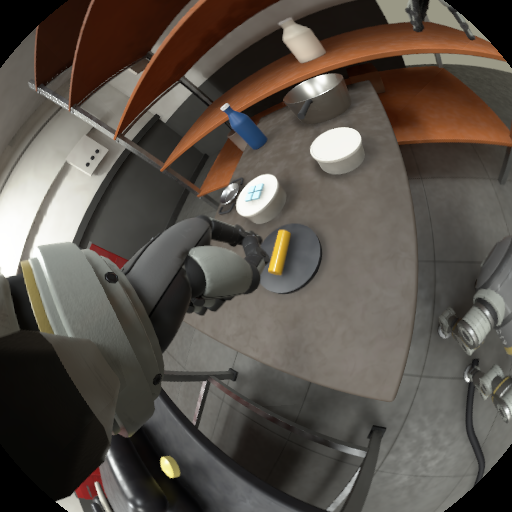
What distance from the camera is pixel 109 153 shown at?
212.2 centimetres

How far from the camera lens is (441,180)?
0.767 meters

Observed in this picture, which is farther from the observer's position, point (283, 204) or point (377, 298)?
point (283, 204)

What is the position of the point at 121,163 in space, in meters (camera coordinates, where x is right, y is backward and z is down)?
(-2.139, -2.265, -1.471)

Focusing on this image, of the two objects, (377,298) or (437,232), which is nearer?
(377,298)

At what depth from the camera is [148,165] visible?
268.7cm

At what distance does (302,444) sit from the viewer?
714 mm

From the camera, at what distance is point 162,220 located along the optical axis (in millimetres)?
2990

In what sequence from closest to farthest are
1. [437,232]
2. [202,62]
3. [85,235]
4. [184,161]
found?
[437,232]
[202,62]
[85,235]
[184,161]

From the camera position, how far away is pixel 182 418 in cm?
40.0

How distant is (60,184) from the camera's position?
158.6 cm

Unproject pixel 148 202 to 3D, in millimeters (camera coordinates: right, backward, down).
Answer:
(-1800, -2770, -896)

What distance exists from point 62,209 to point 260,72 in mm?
3053

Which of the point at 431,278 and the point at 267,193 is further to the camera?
the point at 431,278

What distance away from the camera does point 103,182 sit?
82.32 inches

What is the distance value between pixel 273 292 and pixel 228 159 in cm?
181.0

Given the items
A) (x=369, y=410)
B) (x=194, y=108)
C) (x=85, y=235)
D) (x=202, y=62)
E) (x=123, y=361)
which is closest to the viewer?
(x=123, y=361)

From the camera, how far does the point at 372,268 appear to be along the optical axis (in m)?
0.323

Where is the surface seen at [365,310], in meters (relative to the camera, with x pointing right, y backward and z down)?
(0.201, -0.302, 0.100)

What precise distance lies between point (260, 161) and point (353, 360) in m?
0.755

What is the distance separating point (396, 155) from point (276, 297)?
488 mm

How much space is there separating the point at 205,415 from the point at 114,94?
4823mm

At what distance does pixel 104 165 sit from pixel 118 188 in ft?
1.576
